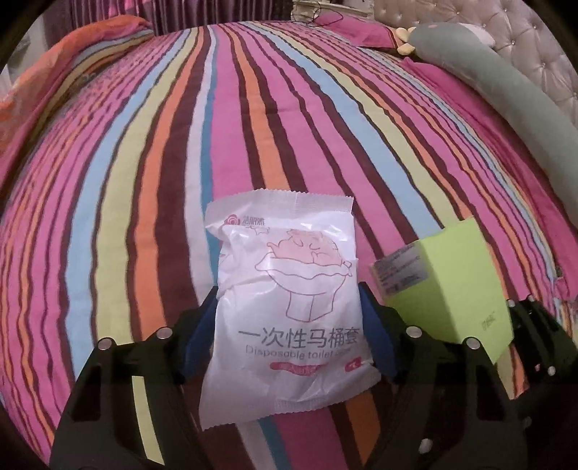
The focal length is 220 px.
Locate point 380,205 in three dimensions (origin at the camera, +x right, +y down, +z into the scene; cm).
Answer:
(6.9, -2.2, 15.6)

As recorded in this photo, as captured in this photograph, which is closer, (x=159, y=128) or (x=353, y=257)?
(x=353, y=257)

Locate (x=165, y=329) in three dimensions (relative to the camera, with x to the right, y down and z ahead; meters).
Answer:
(-0.049, 0.037, 0.072)

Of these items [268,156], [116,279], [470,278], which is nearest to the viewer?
[470,278]

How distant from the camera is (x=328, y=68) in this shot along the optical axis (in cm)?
29.8

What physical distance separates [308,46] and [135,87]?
39.9cm

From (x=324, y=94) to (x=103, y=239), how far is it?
277 millimetres

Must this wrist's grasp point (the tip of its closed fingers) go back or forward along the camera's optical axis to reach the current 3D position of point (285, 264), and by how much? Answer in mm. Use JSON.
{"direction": "back", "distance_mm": 37}

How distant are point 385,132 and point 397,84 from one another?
22.8cm

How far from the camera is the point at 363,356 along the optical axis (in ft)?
0.29

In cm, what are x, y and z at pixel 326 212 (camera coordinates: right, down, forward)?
(2.1, -1.2, 11.9)

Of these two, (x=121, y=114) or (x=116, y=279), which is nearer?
(x=116, y=279)

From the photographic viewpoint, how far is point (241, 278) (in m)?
0.09

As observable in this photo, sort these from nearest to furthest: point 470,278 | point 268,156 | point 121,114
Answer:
point 470,278, point 268,156, point 121,114

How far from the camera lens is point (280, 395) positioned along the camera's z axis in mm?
80

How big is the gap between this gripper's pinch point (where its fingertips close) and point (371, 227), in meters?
0.07

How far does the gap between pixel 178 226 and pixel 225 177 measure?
0.05 metres

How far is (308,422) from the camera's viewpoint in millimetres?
86

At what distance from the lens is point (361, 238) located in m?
0.14

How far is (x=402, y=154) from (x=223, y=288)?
0.20 metres

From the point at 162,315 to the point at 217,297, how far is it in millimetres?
45

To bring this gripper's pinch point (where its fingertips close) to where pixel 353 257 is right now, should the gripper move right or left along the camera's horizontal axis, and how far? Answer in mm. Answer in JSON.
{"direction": "right", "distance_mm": 33}

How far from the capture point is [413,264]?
0.09 metres

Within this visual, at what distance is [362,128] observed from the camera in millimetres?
204

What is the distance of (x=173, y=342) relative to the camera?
0.07 m

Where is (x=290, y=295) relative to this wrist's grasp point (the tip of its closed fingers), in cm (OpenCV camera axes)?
(0.1, -1.0, -4.3)

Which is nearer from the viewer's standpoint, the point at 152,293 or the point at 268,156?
the point at 152,293
